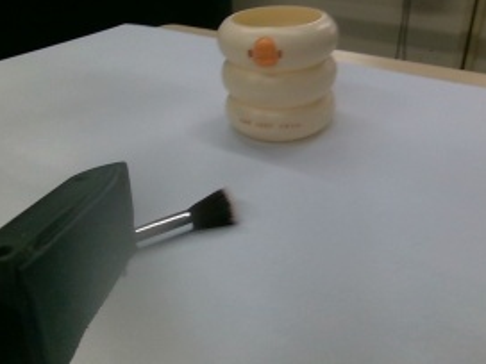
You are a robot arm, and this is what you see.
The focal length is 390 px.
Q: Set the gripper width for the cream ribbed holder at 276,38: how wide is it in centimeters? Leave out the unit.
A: 9.6
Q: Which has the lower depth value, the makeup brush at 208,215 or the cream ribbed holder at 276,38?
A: makeup brush
